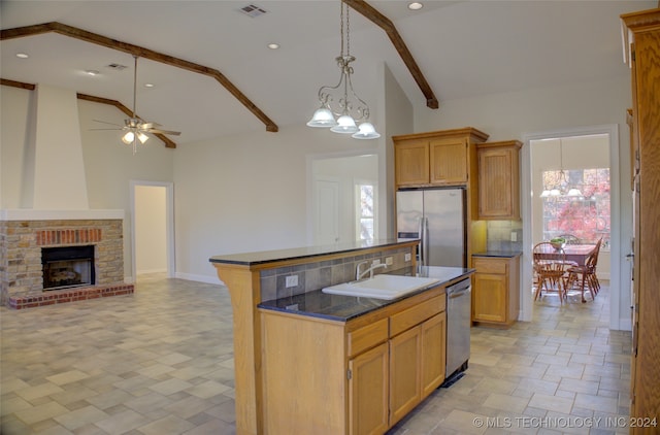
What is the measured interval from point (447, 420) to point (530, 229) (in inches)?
133

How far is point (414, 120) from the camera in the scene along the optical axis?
20.2 ft

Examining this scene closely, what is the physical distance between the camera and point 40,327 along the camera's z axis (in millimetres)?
5539

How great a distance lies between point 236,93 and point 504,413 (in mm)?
5814

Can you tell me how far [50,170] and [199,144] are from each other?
2.74 metres

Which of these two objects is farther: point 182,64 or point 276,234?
point 276,234

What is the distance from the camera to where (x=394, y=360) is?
2604 millimetres

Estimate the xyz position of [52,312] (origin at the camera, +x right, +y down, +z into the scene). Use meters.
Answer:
(-4.04, 1.39, 6.38)

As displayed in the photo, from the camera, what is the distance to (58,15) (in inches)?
181

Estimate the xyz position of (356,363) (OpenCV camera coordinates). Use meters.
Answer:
(0.13, 0.74, 2.24)

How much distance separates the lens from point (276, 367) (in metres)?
2.45

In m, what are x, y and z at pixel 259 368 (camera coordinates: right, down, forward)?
(-0.40, 0.86, 2.51)

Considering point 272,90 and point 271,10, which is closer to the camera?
point 271,10

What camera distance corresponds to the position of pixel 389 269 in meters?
3.87

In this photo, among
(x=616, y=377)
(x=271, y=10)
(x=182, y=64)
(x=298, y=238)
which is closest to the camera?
(x=616, y=377)

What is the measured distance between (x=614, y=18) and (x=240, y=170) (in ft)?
20.1

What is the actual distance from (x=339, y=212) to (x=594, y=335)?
14.8ft

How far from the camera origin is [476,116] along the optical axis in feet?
18.9

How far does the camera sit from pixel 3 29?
4.73 meters

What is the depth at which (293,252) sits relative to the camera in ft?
10.1

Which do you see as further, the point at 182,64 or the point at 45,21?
the point at 182,64

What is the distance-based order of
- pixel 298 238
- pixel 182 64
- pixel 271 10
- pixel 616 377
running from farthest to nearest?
1. pixel 298 238
2. pixel 182 64
3. pixel 271 10
4. pixel 616 377

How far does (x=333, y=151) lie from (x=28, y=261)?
5.10 metres
